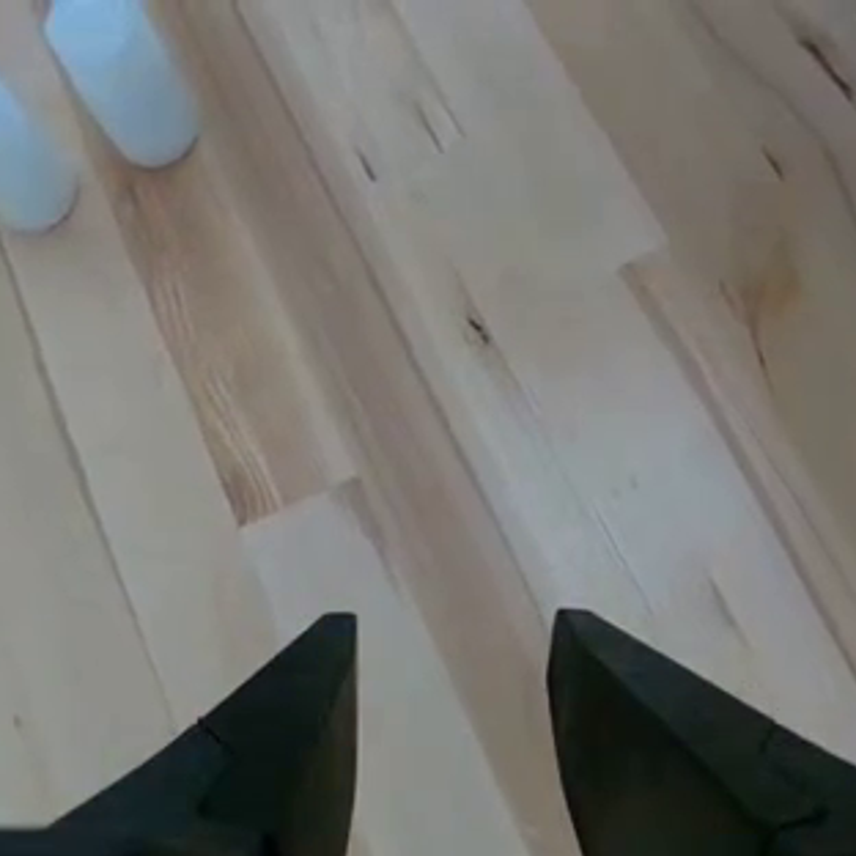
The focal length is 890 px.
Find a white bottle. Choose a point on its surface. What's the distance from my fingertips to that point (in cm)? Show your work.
Where the fingertips would meet: pixel (459, 652), depth ≈ 10.9 cm
White bottle: pixel (157, 135), depth ≈ 32.1 cm
Ahead = object depth - fingertip depth = 32.1 - 10.9 = 21.2 cm
Right of the fingertips ≈ -8.9 cm
Down from the fingertips ≈ -15.0 cm
Distance = sqrt(ahead^2 + right^2 + down^2) = sqrt(21.2^2 + (-8.9)^2 + (-15.0)^2) = 27.5 cm
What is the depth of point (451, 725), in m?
0.276
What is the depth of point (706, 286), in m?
0.299
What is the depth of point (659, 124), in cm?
31.5
